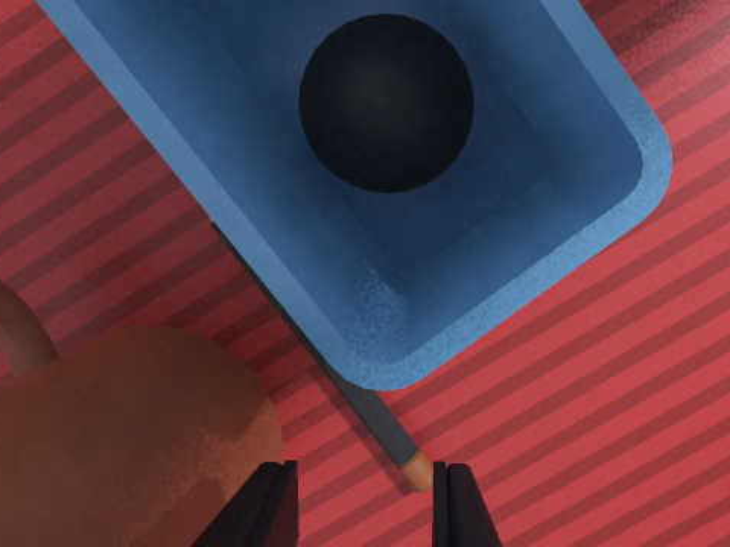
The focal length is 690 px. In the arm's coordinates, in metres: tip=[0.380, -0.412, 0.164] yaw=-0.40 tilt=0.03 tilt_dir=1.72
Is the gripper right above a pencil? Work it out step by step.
Pencil: at (358, 398)
Where the gripper would land: (394, 366)
Gap right in the image ≈ -0.009 m
Gap up in the image ≈ -0.007 m
Image right, in the arm's axes = (cos(yaw), sin(yaw)) = (cos(-0.40), sin(-0.40)) = (0.921, -0.389)
Image up, in the arm's axes = (-sin(yaw), cos(yaw)) = (0.389, 0.921)
Move = gap right × image right + gap up × image up = -0.009 × (0.921, -0.389) + (-0.007) × (0.389, 0.921) = (-0.011, -0.003) m
New position = tip + move = (0.380, -0.412) + (-0.011, -0.003) = (0.369, -0.415) m
Length of the move = √((-0.011)² + (-0.003)²) = 0.011 m
Lined up (within 0.02 m)? 0.011 < 0.02, so yes
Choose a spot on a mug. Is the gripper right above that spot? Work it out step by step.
Mug: at (101, 433)
Where the gripper would land: (394, 366)
Gap right in the image ≈ -0.051 m
Gap up in the image ≈ 0.007 m, ignoring height (the point only appears below the landing spot because of the viewpoint)
Image right, in the arm's axes = (cos(yaw), sin(yaw)) = (cos(-0.40), sin(-0.40)) = (0.921, -0.389)
Image up, in the arm's axes = (-sin(yaw), cos(yaw)) = (0.389, 0.921)
Move = gap right × image right + gap up × image up = -0.051 × (0.921, -0.389) + 0.007 × (0.389, 0.921) = (-0.044, 0.026) m
New position = tip + move = (0.380, -0.412) + (-0.044, 0.026) = (0.336, -0.386) m
Length of the move = √((-0.044)² + 0.026²) = 0.051 m
Lined up (within 0.02 m)? 0.051 ≥ 0.02, so no
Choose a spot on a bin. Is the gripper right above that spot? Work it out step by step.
Bin: at (380, 245)
Where the gripper would land: (394, 366)
Gap right in the image ≈ -0.004 m
Gap up in the image ≈ 0.034 m
Image right, in the arm's axes = (cos(yaw), sin(yaw)) = (cos(-0.40), sin(-0.40)) = (0.921, -0.389)
Image up, in the arm's axes = (-sin(yaw), cos(yaw)) = (0.389, 0.921)
Move = gap right × image right + gap up × image up = -0.004 × (0.921, -0.389) + 0.034 × (0.389, 0.921) = (0.010, 0.033) m
New position = tip + move = (0.380, -0.412) + (0.010, 0.033) = (0.390, -0.379) m
Length of the move = √(0.010² + 0.033²) = 0.034 m
Lined up (within 0.02 m)? 0.034 ≥ 0.02, so no
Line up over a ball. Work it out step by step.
Ball: at (387, 104)
Where the gripper would land: (394, 366)
Gap right in the image ≈ 0.002 m
Gap up in the image ≈ 0.068 m
Image right, in the arm's axes = (cos(yaw), sin(yaw)) = (cos(-0.40), sin(-0.40)) = (0.921, -0.389)
Image up, in the arm's axes = (-sin(yaw), cos(yaw)) = (0.389, 0.921)
Move = gap right × image right + gap up × image up = 0.002 × (0.921, -0.389) + 0.068 × (0.389, 0.921) = (0.028, 0.062) m
New position = tip + move = (0.380, -0.412) + (0.028, 0.062) = (0.408, -0.350) m
Length of the move = √(0.028² + 0.062²) = 0.068 m
Lined up before the move (within 0.02 m)? 0.068 ≥ 0.02, so no
